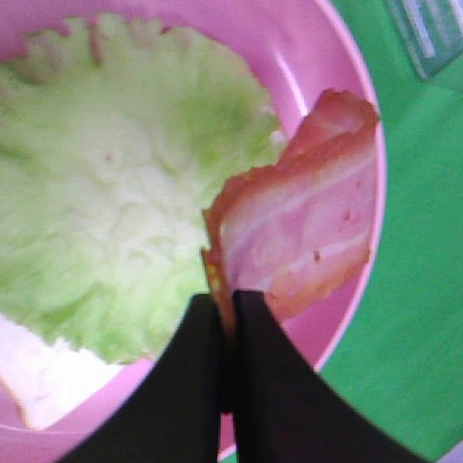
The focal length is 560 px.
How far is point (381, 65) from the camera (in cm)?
25.1
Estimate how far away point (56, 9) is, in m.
0.182
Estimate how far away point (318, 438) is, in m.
0.068
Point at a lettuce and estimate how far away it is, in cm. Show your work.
Position in the image: (93, 146)
Edge pixels: (14, 319), (172, 27)
Span in pixels = √((172 - 14)² + (319 - 27)²) = 332 px
Physical span ≈ 10.5 cm
Distance = focal length · physical span / span in pixels = 560 · 10.5 / 332 = 17.7 cm
